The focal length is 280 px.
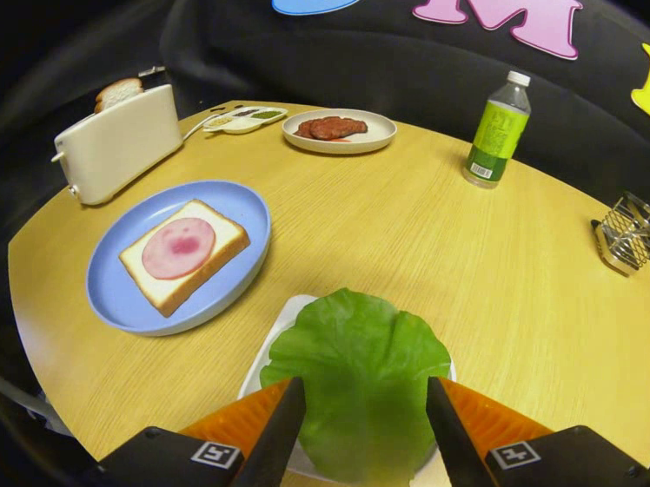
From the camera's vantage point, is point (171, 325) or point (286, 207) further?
point (286, 207)

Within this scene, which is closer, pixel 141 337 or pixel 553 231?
pixel 141 337

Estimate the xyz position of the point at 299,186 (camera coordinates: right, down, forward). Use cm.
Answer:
(-3.5, -8.5, 36.4)

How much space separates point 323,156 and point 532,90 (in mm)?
456

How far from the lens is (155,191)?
375 millimetres

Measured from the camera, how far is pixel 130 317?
0.21 meters

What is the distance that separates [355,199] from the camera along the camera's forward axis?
1.124 feet

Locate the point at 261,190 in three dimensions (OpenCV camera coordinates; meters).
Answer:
(-0.082, -0.079, 0.357)

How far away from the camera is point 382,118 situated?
1.620 ft

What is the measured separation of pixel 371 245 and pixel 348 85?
1.794 ft

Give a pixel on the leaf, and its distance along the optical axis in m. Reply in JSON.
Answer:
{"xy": [357, 384], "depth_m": 0.146}

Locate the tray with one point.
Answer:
(284, 322)

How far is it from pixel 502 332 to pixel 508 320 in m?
0.02

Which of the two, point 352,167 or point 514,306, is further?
point 352,167

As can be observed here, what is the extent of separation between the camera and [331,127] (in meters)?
0.46

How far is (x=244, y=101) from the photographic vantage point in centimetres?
75.3

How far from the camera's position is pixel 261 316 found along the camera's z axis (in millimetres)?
226

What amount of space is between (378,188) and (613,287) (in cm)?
35.6

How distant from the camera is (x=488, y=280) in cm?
24.4

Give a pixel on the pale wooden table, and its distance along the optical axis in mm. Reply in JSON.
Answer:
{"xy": [505, 297], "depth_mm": 228}
